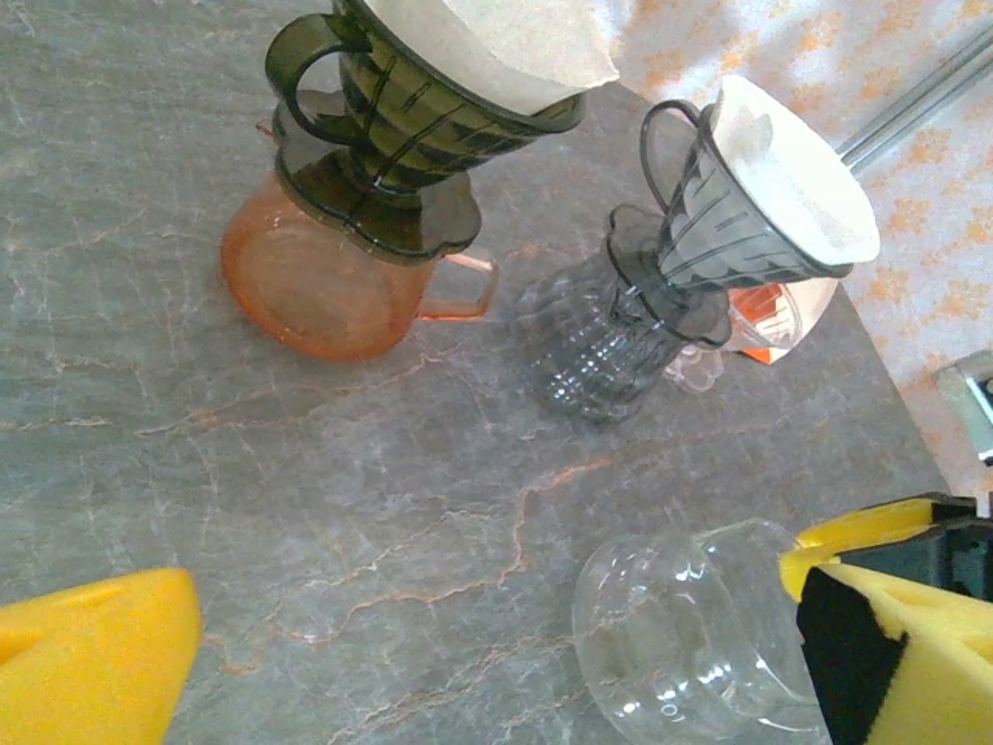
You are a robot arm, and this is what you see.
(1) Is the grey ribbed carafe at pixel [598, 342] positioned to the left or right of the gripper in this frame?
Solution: right
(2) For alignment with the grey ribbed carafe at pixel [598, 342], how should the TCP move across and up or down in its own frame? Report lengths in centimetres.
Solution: 5.6 centimeters right; 6.2 centimeters down
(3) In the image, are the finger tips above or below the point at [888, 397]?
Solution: below
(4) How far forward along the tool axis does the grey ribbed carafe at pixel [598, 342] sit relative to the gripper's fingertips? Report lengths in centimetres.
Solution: 24.9 centimeters
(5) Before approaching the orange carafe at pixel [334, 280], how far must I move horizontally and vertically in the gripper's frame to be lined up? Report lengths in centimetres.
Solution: 8.8 centimeters left; 2.5 centimeters down
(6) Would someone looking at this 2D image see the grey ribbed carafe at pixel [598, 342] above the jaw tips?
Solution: yes
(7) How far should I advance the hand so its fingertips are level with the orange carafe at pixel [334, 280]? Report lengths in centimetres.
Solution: 24.6 centimeters
